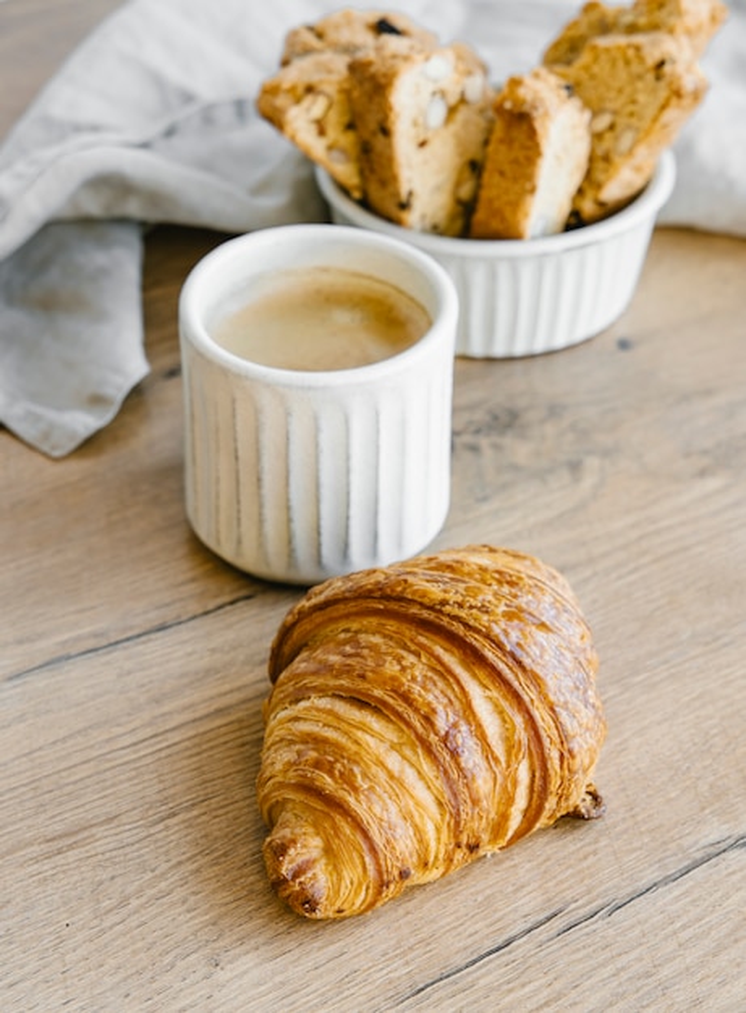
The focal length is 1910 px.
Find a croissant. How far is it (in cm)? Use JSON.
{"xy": [423, 724], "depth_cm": 48.5}
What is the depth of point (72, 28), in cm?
83.9
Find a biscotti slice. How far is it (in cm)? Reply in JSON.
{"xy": [421, 131], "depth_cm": 62.6}
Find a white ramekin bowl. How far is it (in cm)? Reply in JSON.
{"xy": [533, 272], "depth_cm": 64.4}
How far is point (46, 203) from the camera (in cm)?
66.8
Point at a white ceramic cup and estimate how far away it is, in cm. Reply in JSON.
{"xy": [316, 426], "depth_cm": 54.4}
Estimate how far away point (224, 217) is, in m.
0.70
